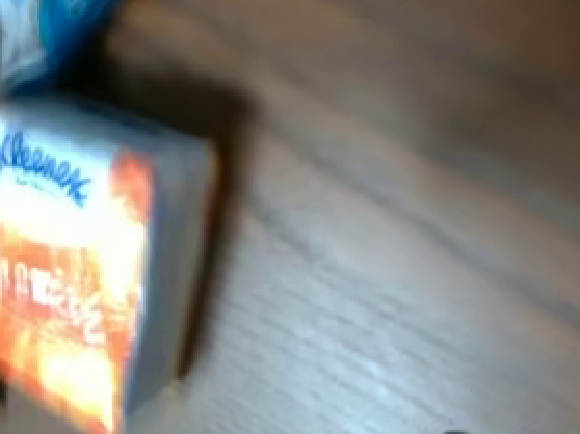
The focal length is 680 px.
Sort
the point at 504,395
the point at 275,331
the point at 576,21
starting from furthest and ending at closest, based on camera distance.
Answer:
the point at 275,331
the point at 504,395
the point at 576,21

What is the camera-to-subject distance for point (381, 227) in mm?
145

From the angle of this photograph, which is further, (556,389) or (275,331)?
(275,331)

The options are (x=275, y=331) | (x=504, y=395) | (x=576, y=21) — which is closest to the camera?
(x=576, y=21)

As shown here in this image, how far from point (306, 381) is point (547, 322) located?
56 mm

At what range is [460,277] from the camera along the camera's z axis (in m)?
0.141

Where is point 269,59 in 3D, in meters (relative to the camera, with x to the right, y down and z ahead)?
(-0.005, -0.034, 0.147)

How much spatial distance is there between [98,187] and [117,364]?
42 mm

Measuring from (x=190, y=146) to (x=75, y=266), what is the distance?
0.122 feet

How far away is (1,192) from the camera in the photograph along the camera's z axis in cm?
15.0

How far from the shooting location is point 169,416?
185mm

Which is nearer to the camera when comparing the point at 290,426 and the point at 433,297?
the point at 433,297

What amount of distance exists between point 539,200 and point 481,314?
1.01 inches

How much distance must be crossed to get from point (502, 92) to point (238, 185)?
2.34 inches

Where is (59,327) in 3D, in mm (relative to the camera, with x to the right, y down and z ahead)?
(-55, 26, 155)

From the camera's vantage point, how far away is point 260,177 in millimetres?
155

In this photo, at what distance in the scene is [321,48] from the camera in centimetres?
14.2

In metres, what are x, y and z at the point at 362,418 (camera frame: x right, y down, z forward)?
(0.016, 0.047, 0.158)

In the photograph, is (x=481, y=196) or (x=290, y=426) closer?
(x=481, y=196)

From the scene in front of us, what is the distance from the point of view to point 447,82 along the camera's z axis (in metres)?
0.133

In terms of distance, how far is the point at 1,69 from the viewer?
14.1cm

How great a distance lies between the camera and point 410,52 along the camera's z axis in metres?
0.135
